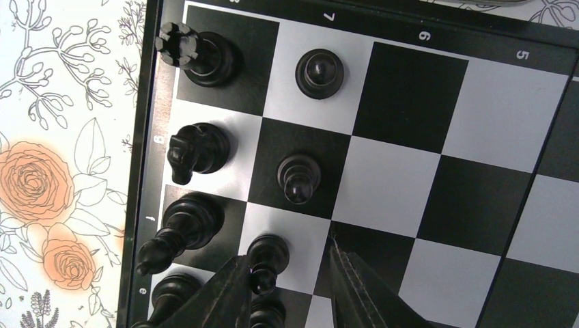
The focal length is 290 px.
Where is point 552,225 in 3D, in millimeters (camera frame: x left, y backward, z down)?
(-92, -102, 21)

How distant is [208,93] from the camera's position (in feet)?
0.336

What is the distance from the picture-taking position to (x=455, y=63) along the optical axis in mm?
95

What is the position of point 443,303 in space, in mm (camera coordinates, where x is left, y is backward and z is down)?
(-58, -111, 52)

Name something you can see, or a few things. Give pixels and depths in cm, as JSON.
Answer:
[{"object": "black pawn", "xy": [266, 258], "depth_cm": 10.4}, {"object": "knight", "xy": [194, 150], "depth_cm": 7.8}, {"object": "bishop", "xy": [177, 229], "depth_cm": 9.6}, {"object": "rook", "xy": [194, 50], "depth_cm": 7.5}]

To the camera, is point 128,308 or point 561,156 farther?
point 128,308

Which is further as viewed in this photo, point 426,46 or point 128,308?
point 128,308

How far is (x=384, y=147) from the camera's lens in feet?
0.334

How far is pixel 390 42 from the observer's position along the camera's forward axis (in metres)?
0.095

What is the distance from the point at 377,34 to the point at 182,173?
75 mm

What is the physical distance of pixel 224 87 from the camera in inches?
4.00

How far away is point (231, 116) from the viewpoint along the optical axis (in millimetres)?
103

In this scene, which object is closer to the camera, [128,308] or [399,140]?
[399,140]

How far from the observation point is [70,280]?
14.1cm

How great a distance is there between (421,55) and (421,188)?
0.148 ft

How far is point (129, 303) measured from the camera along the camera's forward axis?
12.1 centimetres

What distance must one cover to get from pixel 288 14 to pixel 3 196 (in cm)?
15.2

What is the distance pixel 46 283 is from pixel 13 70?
0.100 m
